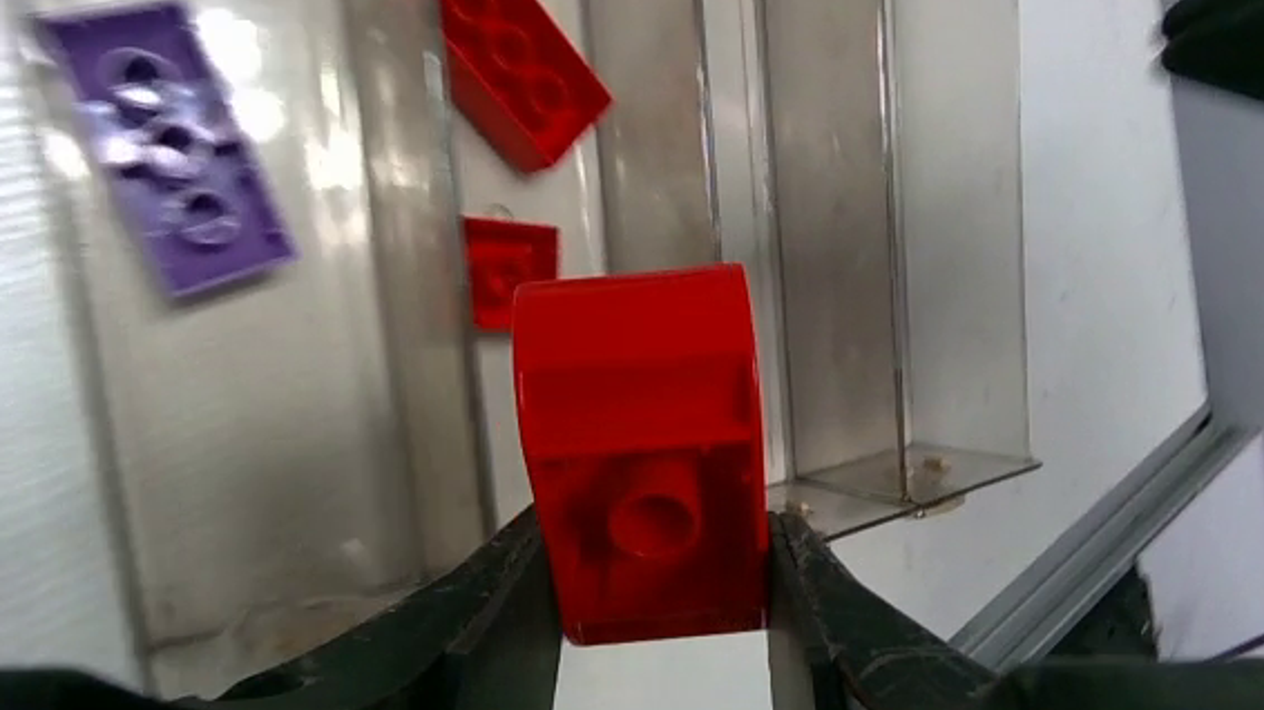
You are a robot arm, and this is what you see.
gripper opening for the purple lego at <186, 177> (m) = 0.031
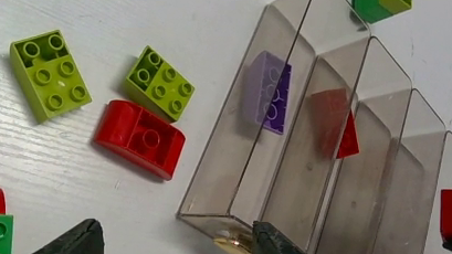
gripper opening for the green brick at <46, 72> (m) = 0.034
